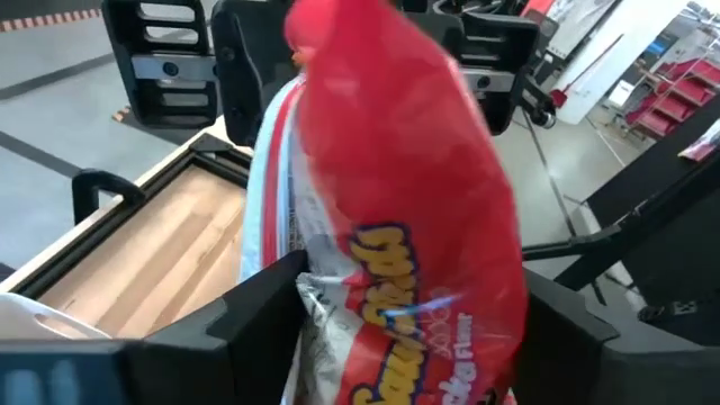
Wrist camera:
The actual distance between pixel (x=474, y=264) and the red packet seen at (x=393, y=169) is close to 1 inch.
Comparing pixel (x=252, y=243) and the red packet seen at (x=393, y=169), the smaller distance from the camera belongs to the red packet seen at (x=393, y=169).
Pixel (x=591, y=183) lies at roughly 157 inches from the camera.
